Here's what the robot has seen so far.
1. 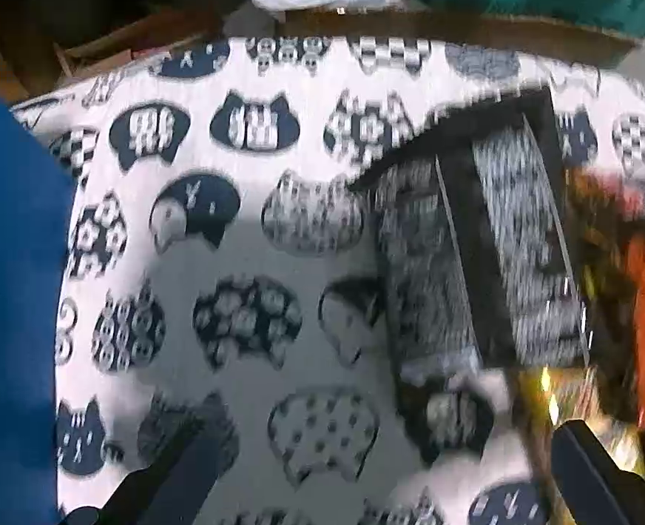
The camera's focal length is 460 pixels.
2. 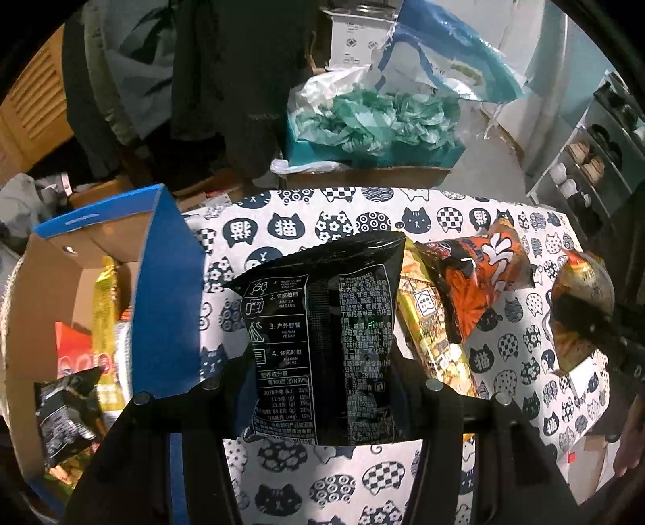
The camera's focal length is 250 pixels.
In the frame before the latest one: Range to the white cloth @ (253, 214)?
The camera is separated from the white cloth @ (253, 214) by 183 mm.
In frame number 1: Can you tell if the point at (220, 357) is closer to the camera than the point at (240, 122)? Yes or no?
yes
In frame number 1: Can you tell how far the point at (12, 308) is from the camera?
The point at (12, 308) appears at a camera distance of 143 mm.
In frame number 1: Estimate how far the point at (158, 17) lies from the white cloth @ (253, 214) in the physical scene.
The Euclidean distance from the white cloth @ (253, 214) to the point at (158, 17) measures 527 mm.
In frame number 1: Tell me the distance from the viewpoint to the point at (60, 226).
From where the picture was taken, the point at (60, 226) is about 182 mm away.
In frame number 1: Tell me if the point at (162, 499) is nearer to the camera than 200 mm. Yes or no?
yes
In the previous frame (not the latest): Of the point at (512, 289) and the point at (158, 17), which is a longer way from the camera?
Looking at the point at (512, 289) and the point at (158, 17), the one further back is the point at (158, 17).
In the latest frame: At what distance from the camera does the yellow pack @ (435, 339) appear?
The yellow pack @ (435, 339) sits 201 mm from the camera.
